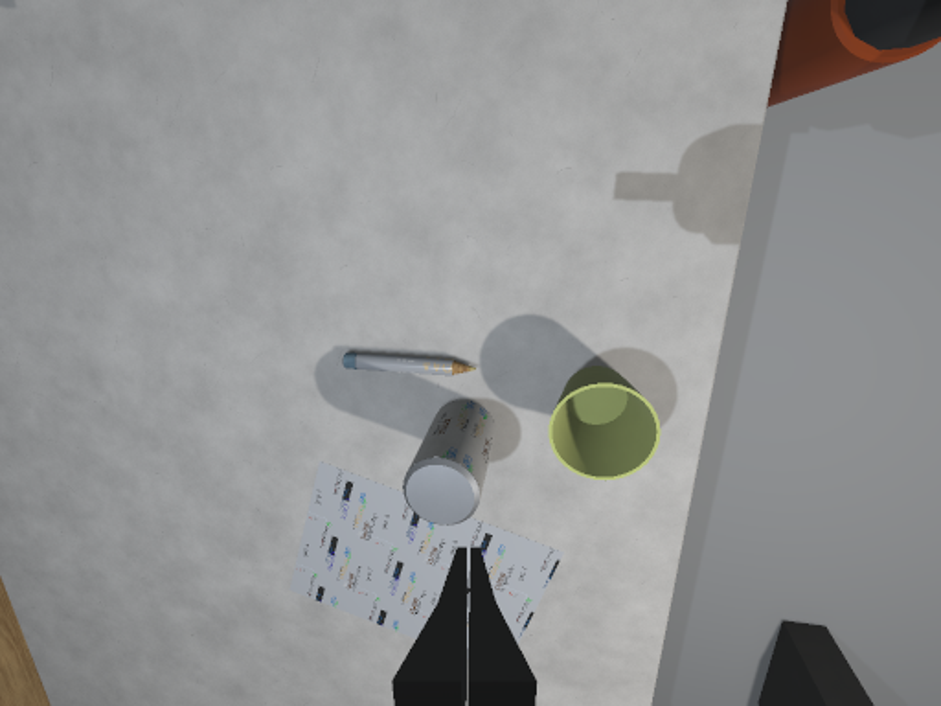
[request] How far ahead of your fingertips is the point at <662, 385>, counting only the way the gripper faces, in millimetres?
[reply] 320 millimetres.
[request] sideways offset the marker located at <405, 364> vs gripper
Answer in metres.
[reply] 0.068 metres left.
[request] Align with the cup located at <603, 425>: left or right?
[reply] Right.
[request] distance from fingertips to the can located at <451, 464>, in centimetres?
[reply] 26.5 centimetres.
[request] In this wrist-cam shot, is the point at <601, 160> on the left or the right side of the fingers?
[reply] Right.
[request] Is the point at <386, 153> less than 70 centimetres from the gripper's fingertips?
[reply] Yes.
